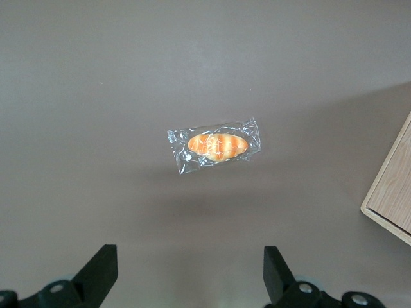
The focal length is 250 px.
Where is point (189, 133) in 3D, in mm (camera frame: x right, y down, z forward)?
(-39, -54, 553)

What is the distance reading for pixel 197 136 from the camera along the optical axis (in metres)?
0.546

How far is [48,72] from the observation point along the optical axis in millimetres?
535

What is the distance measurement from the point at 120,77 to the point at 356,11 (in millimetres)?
515

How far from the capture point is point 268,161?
22.44 inches

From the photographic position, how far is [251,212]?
589 millimetres

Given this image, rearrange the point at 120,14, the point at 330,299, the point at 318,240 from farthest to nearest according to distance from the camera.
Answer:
the point at 318,240, the point at 120,14, the point at 330,299

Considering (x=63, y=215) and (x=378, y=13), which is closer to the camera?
(x=378, y=13)

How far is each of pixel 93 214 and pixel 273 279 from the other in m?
0.560

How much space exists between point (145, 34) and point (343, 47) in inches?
16.62

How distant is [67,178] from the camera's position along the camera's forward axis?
0.574m

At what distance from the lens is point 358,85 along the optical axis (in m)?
0.542

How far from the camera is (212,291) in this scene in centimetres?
62.6

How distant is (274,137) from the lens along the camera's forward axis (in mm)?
561

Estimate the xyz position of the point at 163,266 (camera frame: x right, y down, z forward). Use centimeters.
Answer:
(-10.7, 26.9, 61.2)

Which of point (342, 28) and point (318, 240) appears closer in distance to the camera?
point (342, 28)

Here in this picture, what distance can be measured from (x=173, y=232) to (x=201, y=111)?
0.962 ft

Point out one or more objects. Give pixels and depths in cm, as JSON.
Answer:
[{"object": "wrapped bun", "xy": [218, 145], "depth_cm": 53.7}]
